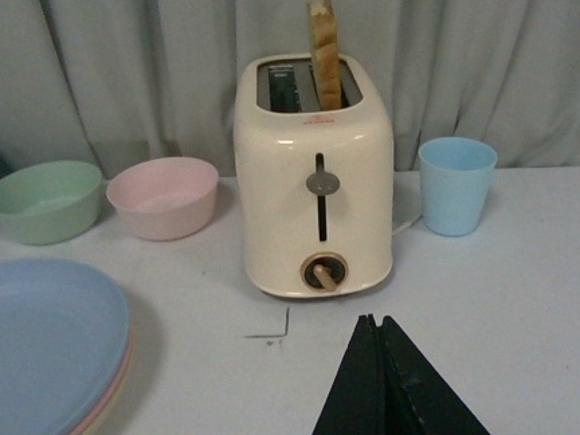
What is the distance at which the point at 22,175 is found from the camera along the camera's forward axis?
0.625 metres

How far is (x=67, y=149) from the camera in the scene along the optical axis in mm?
650

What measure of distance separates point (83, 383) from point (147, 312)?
9.2 cm

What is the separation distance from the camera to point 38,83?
59.1cm

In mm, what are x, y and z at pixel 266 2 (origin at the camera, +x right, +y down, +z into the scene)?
(-24, -221, 544)

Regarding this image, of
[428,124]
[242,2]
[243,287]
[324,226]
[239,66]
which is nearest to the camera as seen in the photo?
[324,226]

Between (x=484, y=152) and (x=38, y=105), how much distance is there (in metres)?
0.492

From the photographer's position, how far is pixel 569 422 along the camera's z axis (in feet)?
1.183

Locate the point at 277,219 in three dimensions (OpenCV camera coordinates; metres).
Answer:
(-0.010, 0.001, 0.421)

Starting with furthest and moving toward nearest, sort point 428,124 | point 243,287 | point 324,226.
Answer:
point 428,124 → point 243,287 → point 324,226

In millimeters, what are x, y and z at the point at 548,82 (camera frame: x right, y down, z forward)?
(291, -152, 585)

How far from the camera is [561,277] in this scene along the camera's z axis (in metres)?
0.489

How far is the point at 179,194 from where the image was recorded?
2.098 feet

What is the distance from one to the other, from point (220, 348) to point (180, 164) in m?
0.270

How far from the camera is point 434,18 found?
1.805 ft

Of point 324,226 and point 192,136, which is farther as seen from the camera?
point 192,136

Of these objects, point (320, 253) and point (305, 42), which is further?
point (305, 42)

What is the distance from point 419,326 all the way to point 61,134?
46.3cm

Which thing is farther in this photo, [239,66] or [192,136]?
[192,136]

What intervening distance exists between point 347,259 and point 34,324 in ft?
0.885

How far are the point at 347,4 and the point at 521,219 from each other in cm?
29.3

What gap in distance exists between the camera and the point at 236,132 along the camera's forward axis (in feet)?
1.406

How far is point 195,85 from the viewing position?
1.935 feet
